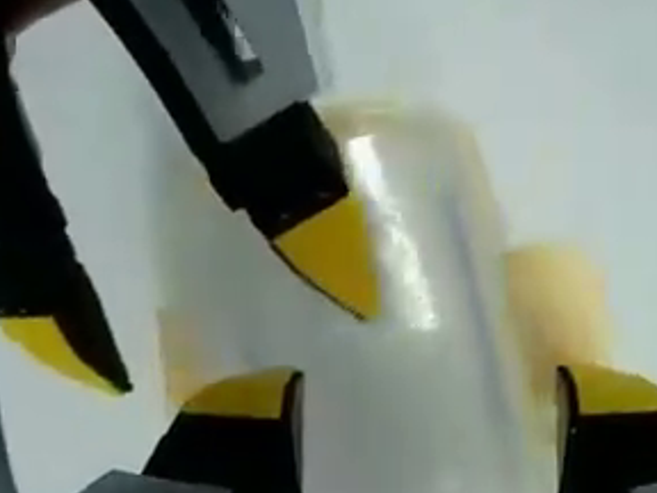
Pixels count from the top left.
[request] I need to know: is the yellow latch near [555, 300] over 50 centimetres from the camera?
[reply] No
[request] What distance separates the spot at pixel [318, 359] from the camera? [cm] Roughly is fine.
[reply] That's 22 centimetres.
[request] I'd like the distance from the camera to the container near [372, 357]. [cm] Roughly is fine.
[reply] The container near [372, 357] sits about 21 centimetres away.
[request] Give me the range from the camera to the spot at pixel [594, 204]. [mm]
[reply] It's 209 millimetres away.
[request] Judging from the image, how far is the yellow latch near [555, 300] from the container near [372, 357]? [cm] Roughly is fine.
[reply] Best guess: 9 centimetres.
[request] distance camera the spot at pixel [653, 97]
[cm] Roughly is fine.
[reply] Estimated at 21 centimetres.
